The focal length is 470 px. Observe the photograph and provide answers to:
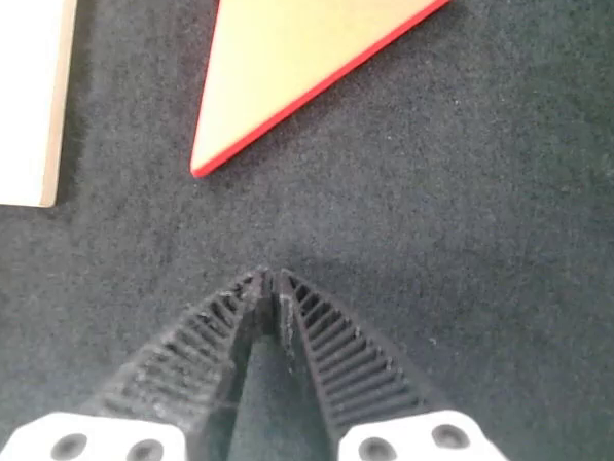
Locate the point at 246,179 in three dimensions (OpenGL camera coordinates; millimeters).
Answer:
(-18, 15, -138)

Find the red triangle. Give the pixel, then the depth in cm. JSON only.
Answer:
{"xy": [309, 50], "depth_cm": 13.7}

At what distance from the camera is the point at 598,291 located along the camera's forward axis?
13.5 cm

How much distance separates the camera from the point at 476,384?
5.34 inches

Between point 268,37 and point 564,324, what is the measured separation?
0.120m

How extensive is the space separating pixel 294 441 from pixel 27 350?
82mm

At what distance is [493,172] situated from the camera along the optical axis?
0.136 m

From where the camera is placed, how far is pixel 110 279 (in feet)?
0.451

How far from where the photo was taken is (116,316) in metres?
0.137

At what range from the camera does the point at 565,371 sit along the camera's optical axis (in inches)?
5.33

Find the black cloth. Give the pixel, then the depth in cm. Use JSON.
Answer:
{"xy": [513, 235], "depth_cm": 13.5}

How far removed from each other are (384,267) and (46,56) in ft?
0.389

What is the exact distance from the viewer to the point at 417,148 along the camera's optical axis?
0.451 feet

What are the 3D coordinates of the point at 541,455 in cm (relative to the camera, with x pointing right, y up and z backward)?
(6.6, -6.3, -13.4)

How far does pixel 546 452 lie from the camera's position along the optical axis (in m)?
0.134

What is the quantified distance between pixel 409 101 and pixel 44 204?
112 mm
